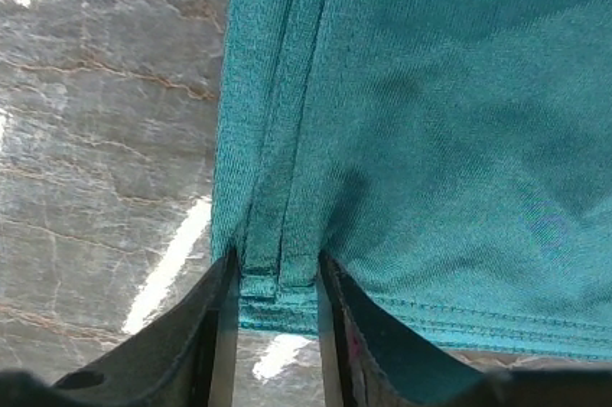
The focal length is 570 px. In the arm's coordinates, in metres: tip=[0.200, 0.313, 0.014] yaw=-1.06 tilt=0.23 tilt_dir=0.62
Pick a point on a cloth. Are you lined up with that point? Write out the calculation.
Cloth: at (484, 101)
Spot straight below the gripper: (277, 262)
Error right in the image ≈ 0.045 m
Error up in the image ≈ 0.048 m
Image right, in the arm's axes = (cos(yaw), sin(yaw)) = (cos(-1.06), sin(-1.06)) = (0.489, -0.872)
Image up, in the arm's axes = (-sin(yaw), cos(yaw)) = (0.872, 0.489)
Move = error right × image right + error up × image up = 0.045 × (0.489, -0.872) + 0.048 × (0.872, 0.489) = (0.064, -0.016) m
New position = tip + move = (0.200, 0.313) + (0.064, -0.016) = (0.264, 0.297) m
Distance to move = √(0.064² + (-0.016)²) = 0.066 m
Lined up (within 0.02 m)? 0.066 ≥ 0.02, so no
